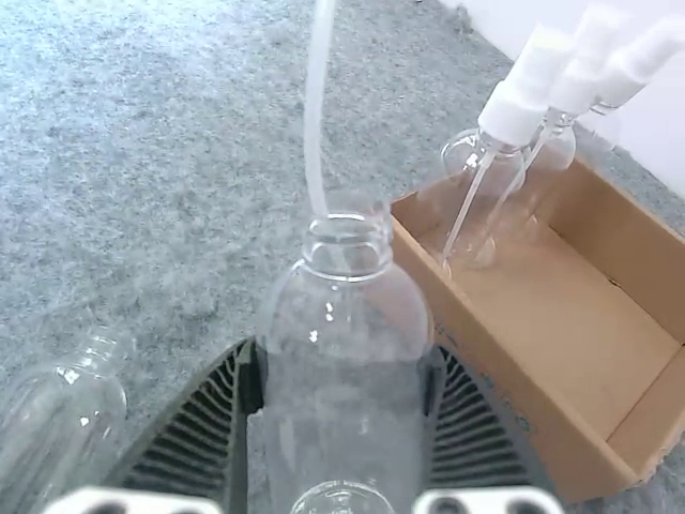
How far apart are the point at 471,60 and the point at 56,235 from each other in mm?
401

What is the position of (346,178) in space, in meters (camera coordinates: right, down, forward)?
(-0.004, -0.055, 0.334)

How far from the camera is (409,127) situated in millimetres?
386

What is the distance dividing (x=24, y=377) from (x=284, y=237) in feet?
0.473

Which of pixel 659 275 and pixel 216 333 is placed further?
pixel 659 275

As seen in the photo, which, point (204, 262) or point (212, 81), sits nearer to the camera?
point (204, 262)

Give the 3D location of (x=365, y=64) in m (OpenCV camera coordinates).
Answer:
(0.011, -0.172, 0.431)

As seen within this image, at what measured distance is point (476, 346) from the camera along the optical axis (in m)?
0.221

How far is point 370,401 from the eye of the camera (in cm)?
12.3

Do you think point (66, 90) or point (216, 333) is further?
point (66, 90)

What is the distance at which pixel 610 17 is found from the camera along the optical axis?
0.661ft

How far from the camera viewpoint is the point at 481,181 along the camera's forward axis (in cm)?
21.9

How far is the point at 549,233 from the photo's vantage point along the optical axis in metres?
0.343

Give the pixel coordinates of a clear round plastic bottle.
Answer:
(343, 354)

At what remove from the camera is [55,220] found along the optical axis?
0.859ft

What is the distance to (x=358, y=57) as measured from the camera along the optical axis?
1.430 ft

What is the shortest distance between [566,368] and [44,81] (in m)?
0.382

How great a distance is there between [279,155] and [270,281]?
4.13 inches
